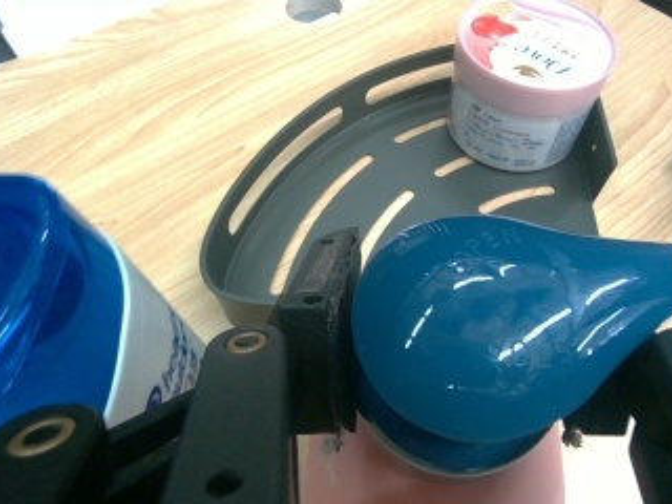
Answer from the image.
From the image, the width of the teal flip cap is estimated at 2.0 inches.
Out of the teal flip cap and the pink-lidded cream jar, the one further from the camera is the pink-lidded cream jar.
